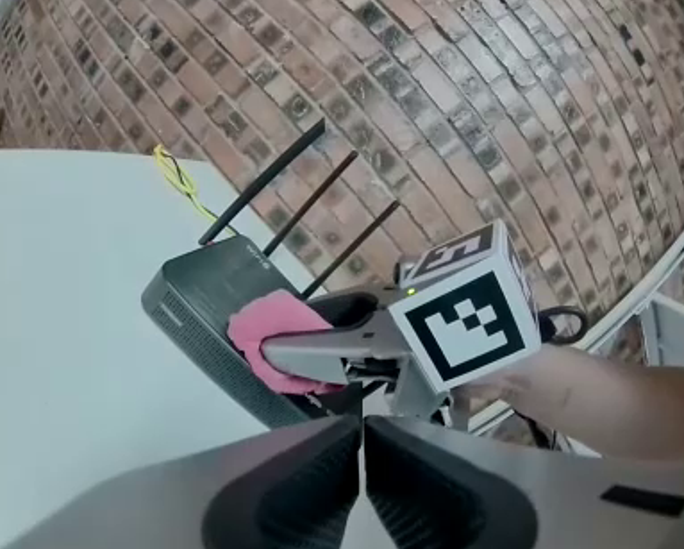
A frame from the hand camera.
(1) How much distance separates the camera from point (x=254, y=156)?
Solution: Roughly 53.6 centimeters from the viewpoint.
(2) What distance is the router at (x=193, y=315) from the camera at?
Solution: Close to 20.4 centimeters.
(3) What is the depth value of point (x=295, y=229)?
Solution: 57.7 centimeters.
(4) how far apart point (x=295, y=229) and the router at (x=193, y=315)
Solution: About 39.5 centimeters, straight-line.
